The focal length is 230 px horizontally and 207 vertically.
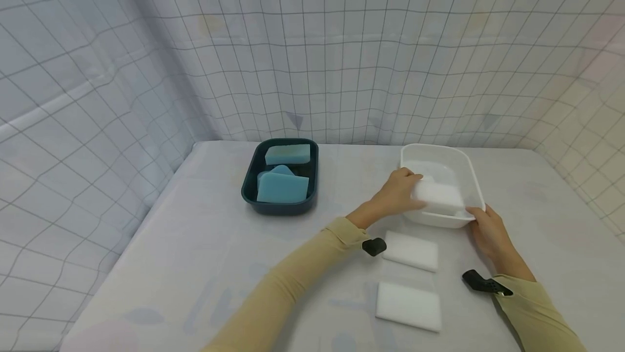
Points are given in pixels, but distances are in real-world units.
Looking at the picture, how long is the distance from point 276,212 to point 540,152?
0.770 meters

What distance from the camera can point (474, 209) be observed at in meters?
0.458

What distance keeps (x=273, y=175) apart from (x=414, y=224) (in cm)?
33.1

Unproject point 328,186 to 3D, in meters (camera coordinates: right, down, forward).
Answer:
(0.015, 0.028, 0.598)

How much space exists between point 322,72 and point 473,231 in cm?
53.0

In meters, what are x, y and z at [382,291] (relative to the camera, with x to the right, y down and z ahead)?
(0.106, 0.222, 0.409)

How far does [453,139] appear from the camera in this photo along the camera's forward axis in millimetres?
715

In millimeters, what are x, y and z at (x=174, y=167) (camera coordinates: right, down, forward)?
(-400, -27, 632)

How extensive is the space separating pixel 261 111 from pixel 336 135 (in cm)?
24.0

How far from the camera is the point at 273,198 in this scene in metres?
0.484

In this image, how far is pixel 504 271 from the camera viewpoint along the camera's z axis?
399mm

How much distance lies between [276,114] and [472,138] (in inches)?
23.61

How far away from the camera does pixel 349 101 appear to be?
0.658m

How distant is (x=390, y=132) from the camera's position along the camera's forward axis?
72.1 cm

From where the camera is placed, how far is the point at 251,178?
20.82 inches

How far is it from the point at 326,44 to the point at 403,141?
381 mm

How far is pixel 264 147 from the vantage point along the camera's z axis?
59.5cm

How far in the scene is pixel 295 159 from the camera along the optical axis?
54.5 centimetres
